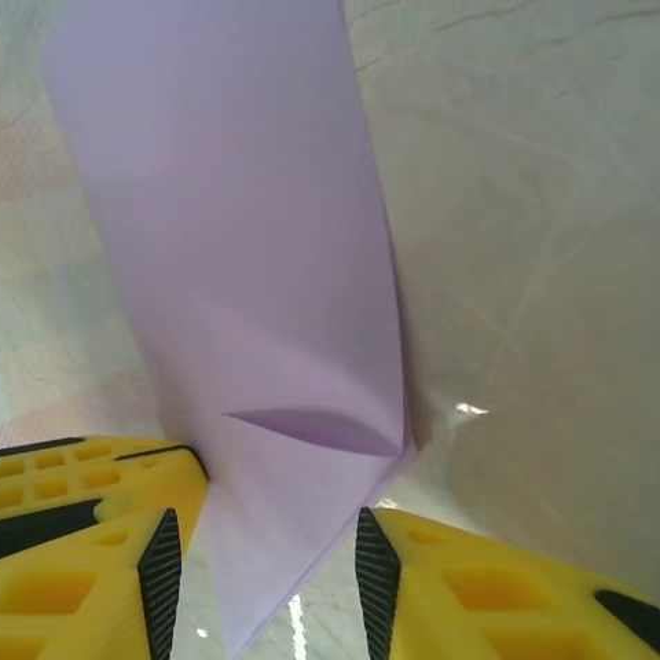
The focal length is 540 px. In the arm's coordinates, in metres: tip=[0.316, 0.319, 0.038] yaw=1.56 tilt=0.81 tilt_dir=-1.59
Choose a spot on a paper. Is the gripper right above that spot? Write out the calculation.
Paper: at (212, 120)
Where the gripper would land: (365, 462)
Offset right in the image ≈ -0.042 m
Offset up in the image ≈ 0.063 m
Image right, in the arm's axes = (cos(yaw), sin(yaw)) = (cos(1.56), sin(1.56)) = (0.011, 1.000)
Image up, in the arm's axes = (-sin(yaw), cos(yaw)) = (-1.000, 0.011)
Move = offset right · image right + offset up · image up = -0.042 · (0.011, 1.000) + 0.063 · (-1.000, 0.011) = (-0.063, -0.041) m
Goal = tip + move = (0.316, 0.319) + (-0.063, -0.041) = (0.253, 0.278) m
Distance to move = √((-0.063)² + (-0.041)²) = 0.075 m
Lined up (within 0.02 m)? 0.075 ≥ 0.02, so no
